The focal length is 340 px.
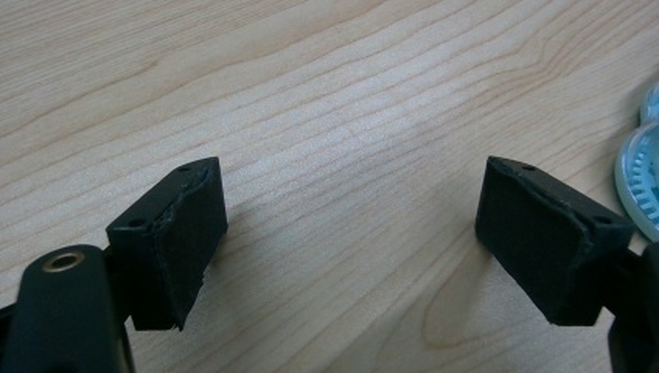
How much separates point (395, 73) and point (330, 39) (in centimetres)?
3.0

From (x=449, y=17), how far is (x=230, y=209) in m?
0.118

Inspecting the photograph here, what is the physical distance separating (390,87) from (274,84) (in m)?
0.043

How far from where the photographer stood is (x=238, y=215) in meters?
0.104

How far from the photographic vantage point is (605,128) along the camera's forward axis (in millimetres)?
119

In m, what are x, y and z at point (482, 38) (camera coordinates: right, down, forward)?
(0.062, -0.061, 0.136)

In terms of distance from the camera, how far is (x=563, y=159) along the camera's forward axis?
0.113 meters

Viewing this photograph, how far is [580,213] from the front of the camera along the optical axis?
0.062 m

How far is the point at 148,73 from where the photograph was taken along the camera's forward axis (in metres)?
0.127

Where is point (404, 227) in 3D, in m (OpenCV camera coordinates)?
(0.023, 0.012, 0.103)

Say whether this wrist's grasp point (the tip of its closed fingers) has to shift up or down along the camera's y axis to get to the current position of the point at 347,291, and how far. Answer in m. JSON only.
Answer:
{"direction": "down", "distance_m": 0.034}

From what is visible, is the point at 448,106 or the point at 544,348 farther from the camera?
the point at 448,106

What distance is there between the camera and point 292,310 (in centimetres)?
9.3

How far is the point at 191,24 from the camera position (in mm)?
138

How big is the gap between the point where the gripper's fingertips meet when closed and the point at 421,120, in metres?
0.036

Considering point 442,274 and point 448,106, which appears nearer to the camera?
point 442,274

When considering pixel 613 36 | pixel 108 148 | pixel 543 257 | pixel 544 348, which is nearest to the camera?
pixel 543 257

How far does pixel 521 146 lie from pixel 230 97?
10.4 centimetres

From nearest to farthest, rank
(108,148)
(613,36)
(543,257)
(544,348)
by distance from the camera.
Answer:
(543,257)
(544,348)
(108,148)
(613,36)

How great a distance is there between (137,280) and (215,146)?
6.0cm

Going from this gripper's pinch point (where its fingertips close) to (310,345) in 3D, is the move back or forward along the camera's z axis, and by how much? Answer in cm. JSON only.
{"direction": "back", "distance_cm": 1.8}

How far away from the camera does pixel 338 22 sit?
0.139 metres

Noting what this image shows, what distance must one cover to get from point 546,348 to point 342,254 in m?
0.060

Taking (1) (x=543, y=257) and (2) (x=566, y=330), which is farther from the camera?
(2) (x=566, y=330)

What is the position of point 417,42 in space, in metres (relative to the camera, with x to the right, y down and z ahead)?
(0.035, -0.058, 0.135)

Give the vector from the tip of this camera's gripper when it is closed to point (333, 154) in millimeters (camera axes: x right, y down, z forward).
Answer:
(-3, -6, 6)

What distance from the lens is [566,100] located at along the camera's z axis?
123mm
